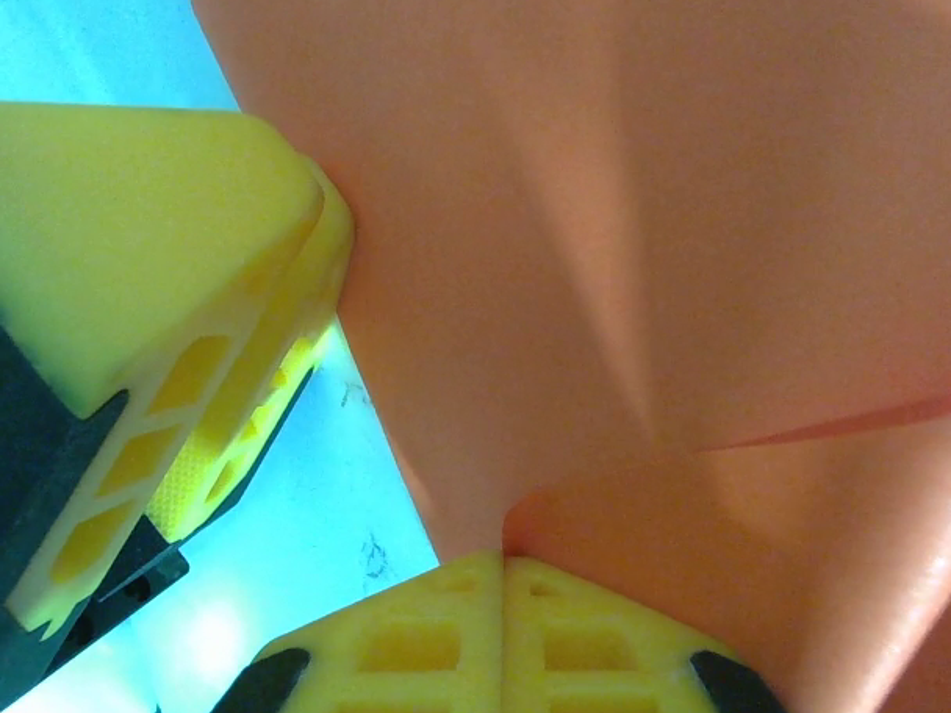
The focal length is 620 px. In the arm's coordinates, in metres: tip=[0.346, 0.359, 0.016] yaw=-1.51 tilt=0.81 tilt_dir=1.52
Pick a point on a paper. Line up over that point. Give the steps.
Paper: pixel (657, 205)
Spot straight below the gripper: (511, 583)
Offset right in the picture: about 0.022 m
Offset up in the picture: about 0.059 m
Picture right, in the arm's axes = (cos(yaw), sin(yaw)) = (cos(-1.51), sin(-1.51)) = (0.061, -0.998)
Picture up, in the arm's axes = (-sin(yaw), cos(yaw)) = (0.998, 0.061)
Move = offset right * picture right + offset up * picture up = 0.022 * (0.061, -0.998) + 0.059 * (0.998, 0.061) = (0.060, -0.018) m
Goal = tip + move = (0.346, 0.359) + (0.060, -0.018) = (0.406, 0.341) m
Distance to move = sqrt(0.060^2 + (-0.018)^2) = 0.063 m
Lined up to begin with (within 0.02 m)? 0.063 >= 0.02, so no
